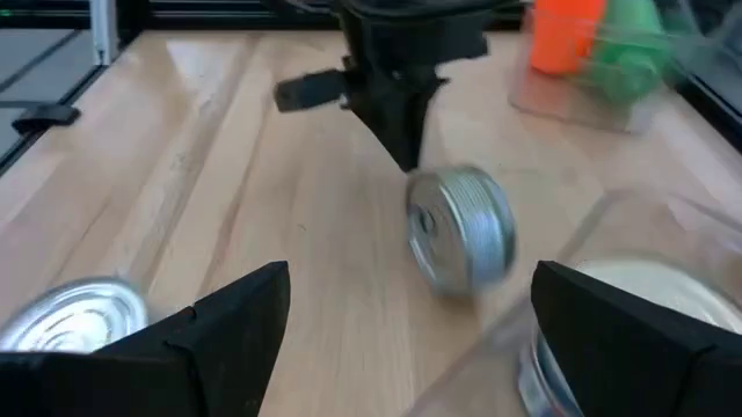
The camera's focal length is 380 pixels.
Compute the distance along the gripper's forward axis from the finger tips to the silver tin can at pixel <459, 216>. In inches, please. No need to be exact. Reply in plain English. About 4 inches along the axis.
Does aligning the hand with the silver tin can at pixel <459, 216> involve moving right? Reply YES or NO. YES
